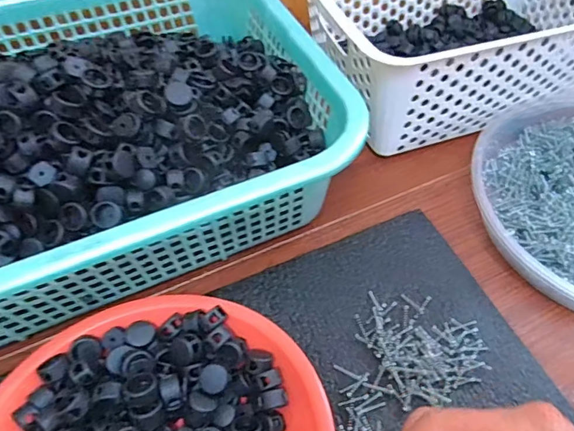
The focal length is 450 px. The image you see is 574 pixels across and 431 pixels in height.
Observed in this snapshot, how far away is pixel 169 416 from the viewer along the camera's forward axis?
270mm

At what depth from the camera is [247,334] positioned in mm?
294

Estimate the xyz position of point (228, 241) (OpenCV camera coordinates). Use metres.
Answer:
(-0.040, 0.019, 0.331)

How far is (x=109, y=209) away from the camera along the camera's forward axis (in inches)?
11.59

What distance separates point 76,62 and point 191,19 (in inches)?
7.23

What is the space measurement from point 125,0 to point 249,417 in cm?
38.3

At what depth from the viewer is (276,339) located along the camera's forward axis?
0.933 feet

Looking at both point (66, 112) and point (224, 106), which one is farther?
point (224, 106)

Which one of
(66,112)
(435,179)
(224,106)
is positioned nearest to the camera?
(66,112)

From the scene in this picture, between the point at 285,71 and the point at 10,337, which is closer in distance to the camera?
the point at 10,337

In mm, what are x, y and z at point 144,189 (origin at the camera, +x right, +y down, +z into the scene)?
(-87, -15, 299)

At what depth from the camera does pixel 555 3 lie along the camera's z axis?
48.7cm

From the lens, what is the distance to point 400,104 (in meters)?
0.36

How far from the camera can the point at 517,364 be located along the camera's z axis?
0.933 feet

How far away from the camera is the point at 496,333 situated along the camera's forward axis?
0.30 metres

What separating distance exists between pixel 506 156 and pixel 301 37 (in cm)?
20.9

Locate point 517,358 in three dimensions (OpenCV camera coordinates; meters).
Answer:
(0.156, 0.098, 0.287)

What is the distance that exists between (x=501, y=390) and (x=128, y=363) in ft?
0.75

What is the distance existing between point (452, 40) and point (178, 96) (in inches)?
12.72

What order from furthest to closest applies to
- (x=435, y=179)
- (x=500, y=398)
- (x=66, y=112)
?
(x=435, y=179)
(x=66, y=112)
(x=500, y=398)

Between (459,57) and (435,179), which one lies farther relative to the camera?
(435,179)

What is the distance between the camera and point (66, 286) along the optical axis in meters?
0.29

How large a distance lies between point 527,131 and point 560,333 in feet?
0.66
